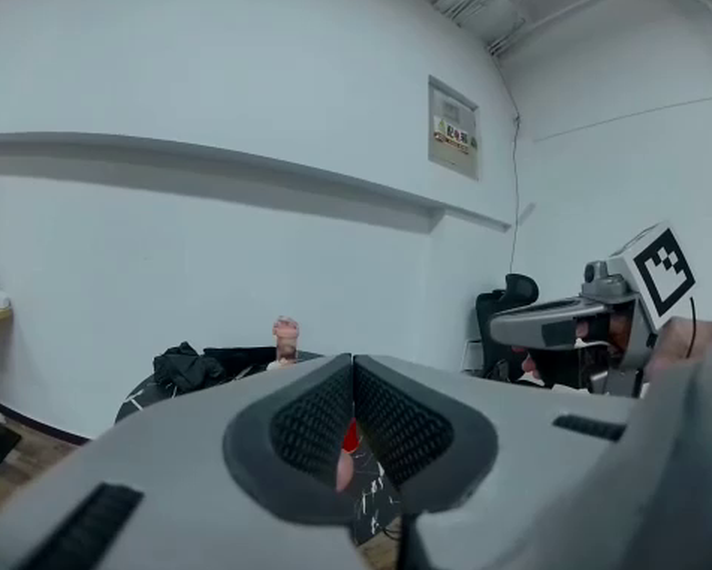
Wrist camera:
**What depth would a depth sensor at the camera report for the spot at column 320, row 163?**
753 mm.

**Of the spot at column 232, row 293 and the spot at column 334, row 268, which lies nearer to the camera?**
The spot at column 232, row 293.

**How far from the camera would you say the spot at column 418, row 39 is?**
832 mm.

**please estimate depth for the spot at column 338, row 195**
971 mm.

